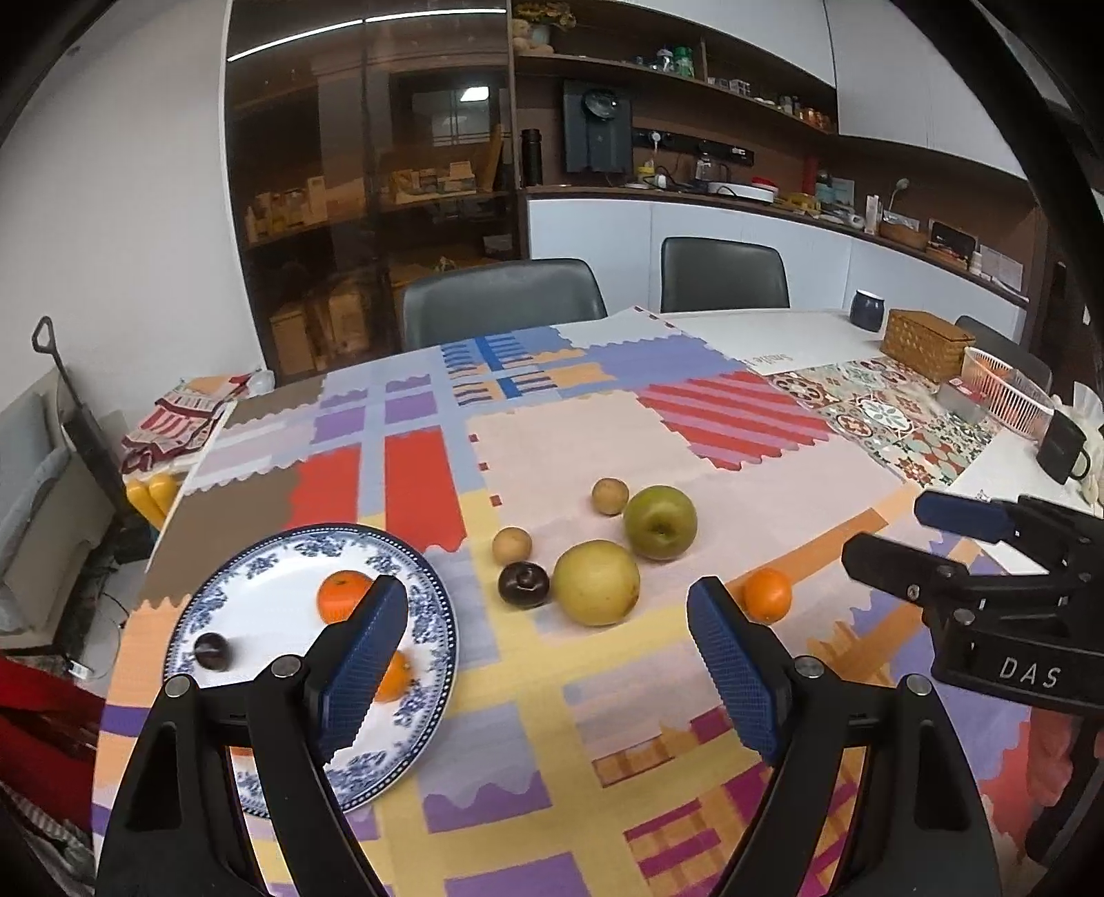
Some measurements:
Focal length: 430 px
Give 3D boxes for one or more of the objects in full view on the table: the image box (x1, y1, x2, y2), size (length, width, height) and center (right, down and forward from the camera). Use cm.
- green apple: [551, 540, 641, 627], [4.6, 3.2, 4.5], [2.5, 8.2, 22.5] cm

